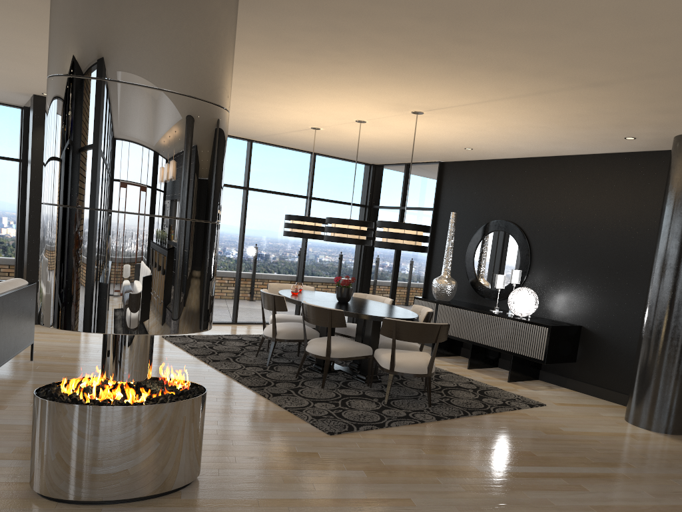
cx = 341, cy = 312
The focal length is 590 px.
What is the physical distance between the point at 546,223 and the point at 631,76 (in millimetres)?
3441

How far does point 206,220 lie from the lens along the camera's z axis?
3072mm

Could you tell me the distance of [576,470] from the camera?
426 cm

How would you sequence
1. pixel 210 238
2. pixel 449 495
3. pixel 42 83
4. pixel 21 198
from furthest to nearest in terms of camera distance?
1. pixel 21 198
2. pixel 42 83
3. pixel 449 495
4. pixel 210 238

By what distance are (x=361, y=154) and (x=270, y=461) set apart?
19.9 feet

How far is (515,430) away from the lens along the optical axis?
16.6 feet

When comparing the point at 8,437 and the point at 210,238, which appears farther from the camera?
the point at 8,437

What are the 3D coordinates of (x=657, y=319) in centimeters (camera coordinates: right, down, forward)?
(295, 6, 548)

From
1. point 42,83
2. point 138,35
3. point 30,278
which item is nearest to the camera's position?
point 138,35

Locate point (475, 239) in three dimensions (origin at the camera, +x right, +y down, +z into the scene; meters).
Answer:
(1.86, -1.00, 8.11)

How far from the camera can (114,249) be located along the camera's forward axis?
2.81 metres

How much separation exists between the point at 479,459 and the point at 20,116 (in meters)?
7.42

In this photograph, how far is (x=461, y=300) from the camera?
8.35 meters

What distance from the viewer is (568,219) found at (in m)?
7.00

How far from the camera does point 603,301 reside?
261 inches

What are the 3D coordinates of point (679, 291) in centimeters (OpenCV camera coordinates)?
(308, -19, 534)

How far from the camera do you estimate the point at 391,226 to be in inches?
218

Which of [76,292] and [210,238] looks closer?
[76,292]

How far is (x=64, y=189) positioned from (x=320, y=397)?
10.3ft

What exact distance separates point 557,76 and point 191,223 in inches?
108

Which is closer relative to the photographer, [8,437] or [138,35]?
[138,35]

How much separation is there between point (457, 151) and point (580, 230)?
6.09ft

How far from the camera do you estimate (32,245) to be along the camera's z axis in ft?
23.4
